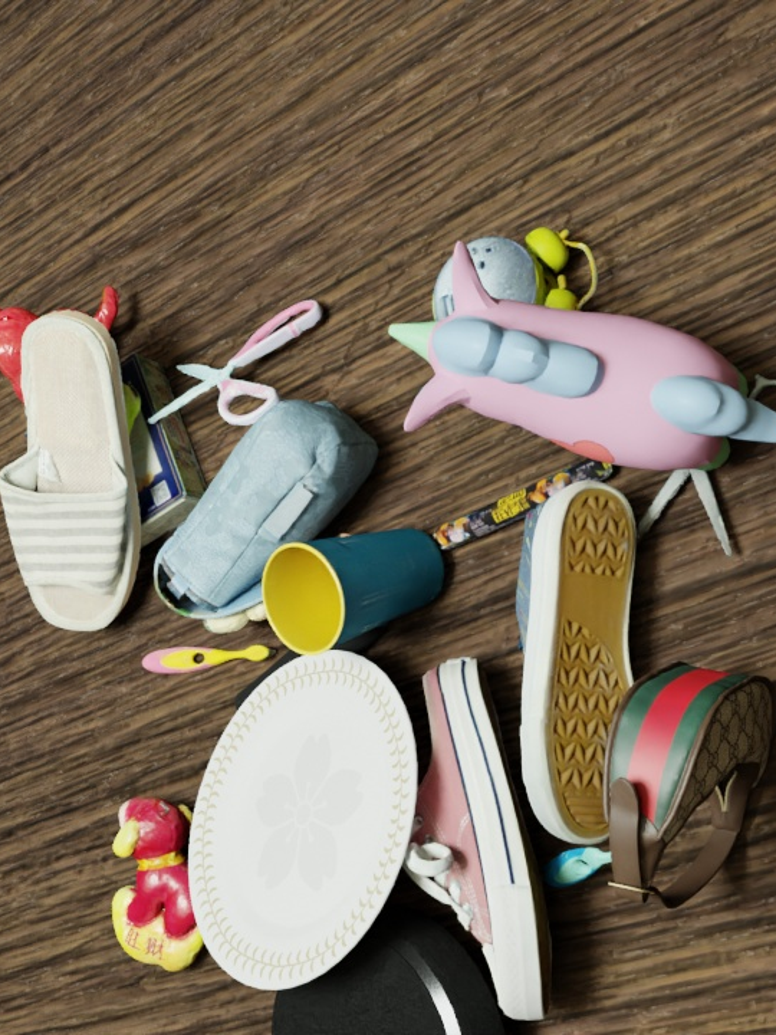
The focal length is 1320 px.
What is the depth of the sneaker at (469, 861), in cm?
88.6
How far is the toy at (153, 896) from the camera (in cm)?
105.1
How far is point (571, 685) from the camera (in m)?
0.836
